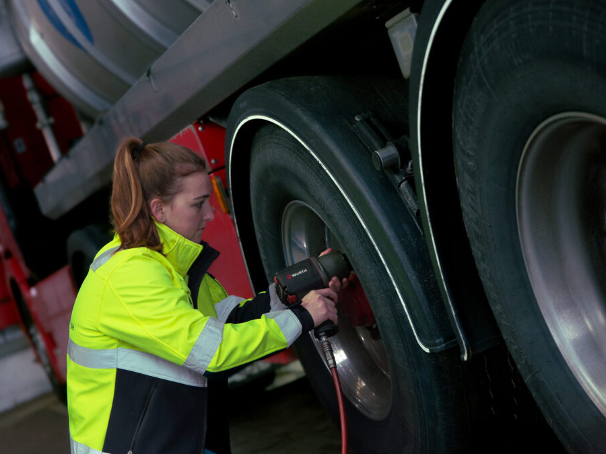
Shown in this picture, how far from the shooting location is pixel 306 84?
65.2 inches

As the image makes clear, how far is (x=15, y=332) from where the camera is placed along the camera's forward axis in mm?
6442

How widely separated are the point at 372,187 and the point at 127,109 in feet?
4.60

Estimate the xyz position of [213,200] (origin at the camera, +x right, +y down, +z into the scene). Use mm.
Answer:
(-305, -90, 2257)

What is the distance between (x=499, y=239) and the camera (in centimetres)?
116

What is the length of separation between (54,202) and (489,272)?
3044 mm

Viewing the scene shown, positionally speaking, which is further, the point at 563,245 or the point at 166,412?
the point at 166,412

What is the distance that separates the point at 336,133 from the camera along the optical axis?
4.95 feet

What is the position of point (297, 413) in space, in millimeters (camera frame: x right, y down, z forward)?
(-23, 876, 3093)

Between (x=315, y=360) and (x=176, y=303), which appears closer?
(x=176, y=303)

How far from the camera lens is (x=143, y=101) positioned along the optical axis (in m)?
2.35

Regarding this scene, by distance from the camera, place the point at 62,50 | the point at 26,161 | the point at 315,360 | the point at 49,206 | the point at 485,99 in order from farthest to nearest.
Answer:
the point at 26,161 > the point at 49,206 > the point at 62,50 > the point at 315,360 > the point at 485,99

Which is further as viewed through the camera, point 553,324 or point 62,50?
point 62,50

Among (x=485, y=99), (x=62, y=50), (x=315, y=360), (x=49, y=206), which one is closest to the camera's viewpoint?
(x=485, y=99)

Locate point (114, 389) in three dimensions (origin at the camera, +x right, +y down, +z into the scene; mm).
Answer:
(-451, 389, 1587)

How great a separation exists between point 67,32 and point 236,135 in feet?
4.48

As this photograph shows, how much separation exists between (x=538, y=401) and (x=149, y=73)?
1.63 meters

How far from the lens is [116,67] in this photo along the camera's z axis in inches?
108

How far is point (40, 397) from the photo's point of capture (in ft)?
20.9

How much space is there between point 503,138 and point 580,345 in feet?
1.24

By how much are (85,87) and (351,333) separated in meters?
1.87

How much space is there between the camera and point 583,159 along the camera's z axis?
1067 mm

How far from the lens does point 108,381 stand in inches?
62.9
